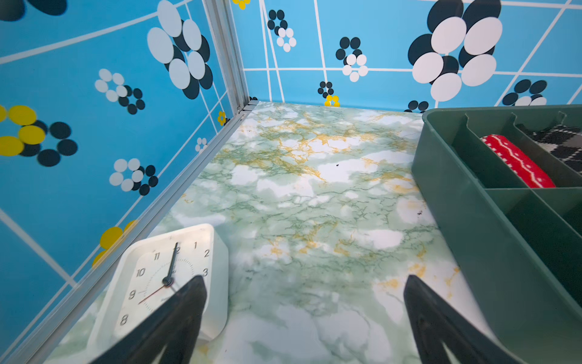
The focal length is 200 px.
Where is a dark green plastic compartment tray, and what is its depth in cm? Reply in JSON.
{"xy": [510, 226], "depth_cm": 14.5}
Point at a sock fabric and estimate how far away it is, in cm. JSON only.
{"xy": [510, 153], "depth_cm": 23.8}
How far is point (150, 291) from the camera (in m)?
0.172
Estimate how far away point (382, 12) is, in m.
0.381
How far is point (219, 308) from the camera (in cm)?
17.1
